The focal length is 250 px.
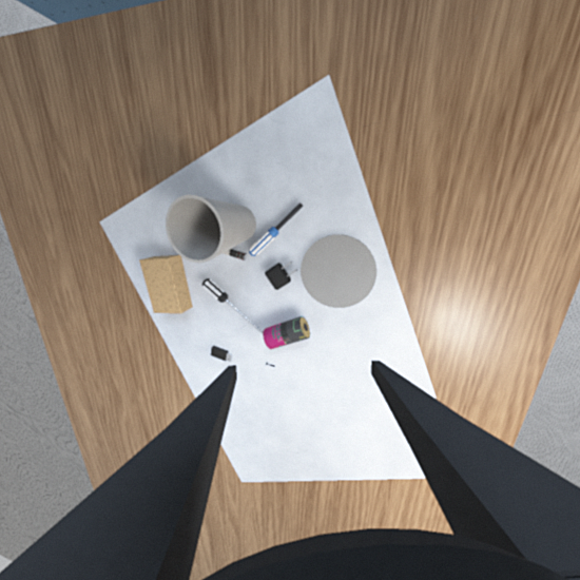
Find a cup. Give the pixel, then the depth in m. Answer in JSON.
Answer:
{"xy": [204, 229], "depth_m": 0.312}

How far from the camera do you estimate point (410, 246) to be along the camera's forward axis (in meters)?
0.300

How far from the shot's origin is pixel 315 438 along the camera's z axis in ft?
1.426

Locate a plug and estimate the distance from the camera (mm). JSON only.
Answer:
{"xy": [278, 275], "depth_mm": 340}

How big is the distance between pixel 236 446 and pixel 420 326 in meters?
0.414

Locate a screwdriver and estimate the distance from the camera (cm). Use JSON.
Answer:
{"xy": [271, 233], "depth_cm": 32.8}

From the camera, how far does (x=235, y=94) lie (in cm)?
30.1

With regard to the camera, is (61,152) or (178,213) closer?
(178,213)

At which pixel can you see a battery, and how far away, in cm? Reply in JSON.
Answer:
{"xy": [286, 332], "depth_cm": 34.8}

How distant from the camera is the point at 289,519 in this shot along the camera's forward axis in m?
0.525

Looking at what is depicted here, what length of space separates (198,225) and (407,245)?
9.92 inches

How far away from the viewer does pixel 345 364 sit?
1.226 feet

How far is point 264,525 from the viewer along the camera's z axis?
556 mm

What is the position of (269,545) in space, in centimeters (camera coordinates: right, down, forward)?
(-4.6, 57.4, 57.4)

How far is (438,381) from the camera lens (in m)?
0.343

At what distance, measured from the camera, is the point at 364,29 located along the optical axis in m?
0.249

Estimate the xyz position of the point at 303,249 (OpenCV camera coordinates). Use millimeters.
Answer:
(18, -55, 337)

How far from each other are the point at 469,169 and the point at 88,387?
2.625 feet

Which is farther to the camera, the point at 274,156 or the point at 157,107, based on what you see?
the point at 157,107

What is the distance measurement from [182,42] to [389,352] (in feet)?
1.537

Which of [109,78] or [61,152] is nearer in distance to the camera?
[109,78]

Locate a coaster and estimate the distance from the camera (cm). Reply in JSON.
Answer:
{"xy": [339, 271], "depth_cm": 32.9}
